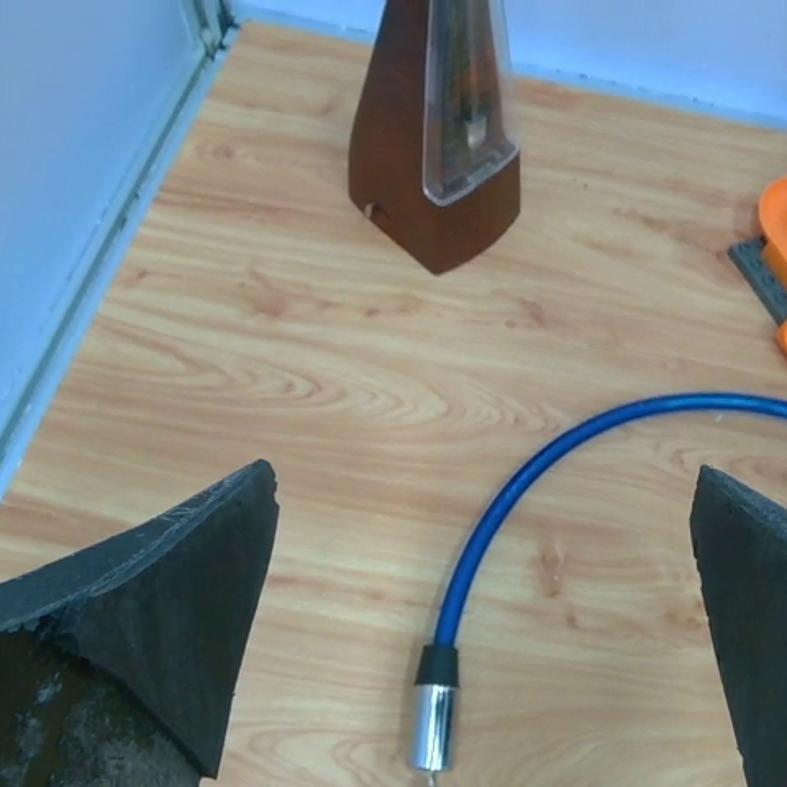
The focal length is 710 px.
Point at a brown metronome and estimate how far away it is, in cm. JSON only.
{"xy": [433, 146], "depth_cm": 43.2}
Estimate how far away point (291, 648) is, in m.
0.389
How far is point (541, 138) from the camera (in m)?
0.582
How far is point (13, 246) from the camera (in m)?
0.449
